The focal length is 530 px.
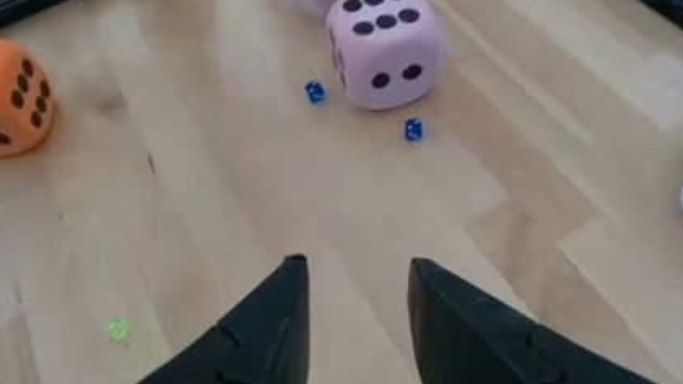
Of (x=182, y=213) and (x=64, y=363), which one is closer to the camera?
(x=64, y=363)

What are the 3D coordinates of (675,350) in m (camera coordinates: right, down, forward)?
(0.215, 0.102, 0.350)

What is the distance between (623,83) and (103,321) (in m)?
0.472

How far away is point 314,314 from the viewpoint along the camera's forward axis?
0.381 metres

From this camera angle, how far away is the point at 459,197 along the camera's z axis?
0.422 meters

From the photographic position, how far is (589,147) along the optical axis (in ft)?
1.432

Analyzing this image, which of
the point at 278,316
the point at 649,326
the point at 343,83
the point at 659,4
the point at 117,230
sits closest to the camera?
the point at 278,316

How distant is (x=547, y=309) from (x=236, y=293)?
222 millimetres

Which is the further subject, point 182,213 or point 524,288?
point 182,213

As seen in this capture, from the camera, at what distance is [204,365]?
0.204ft

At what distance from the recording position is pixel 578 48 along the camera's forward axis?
1.622 ft

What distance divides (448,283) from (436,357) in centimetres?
1.2

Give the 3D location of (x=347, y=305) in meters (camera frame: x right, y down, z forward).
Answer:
(0.003, 0.082, 0.383)

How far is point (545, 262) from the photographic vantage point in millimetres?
389

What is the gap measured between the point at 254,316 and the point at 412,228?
1.121 feet

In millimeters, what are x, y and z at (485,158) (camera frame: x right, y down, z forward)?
(117, -27, 439)

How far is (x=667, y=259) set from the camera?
15.06 inches

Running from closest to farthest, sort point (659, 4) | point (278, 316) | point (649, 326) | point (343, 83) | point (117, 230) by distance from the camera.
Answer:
point (278, 316)
point (649, 326)
point (117, 230)
point (343, 83)
point (659, 4)

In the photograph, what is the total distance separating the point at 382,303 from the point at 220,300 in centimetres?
12.1

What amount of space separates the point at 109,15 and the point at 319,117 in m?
0.297

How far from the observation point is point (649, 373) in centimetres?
34.4

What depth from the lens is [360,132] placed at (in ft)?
1.523

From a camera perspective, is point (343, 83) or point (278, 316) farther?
point (343, 83)
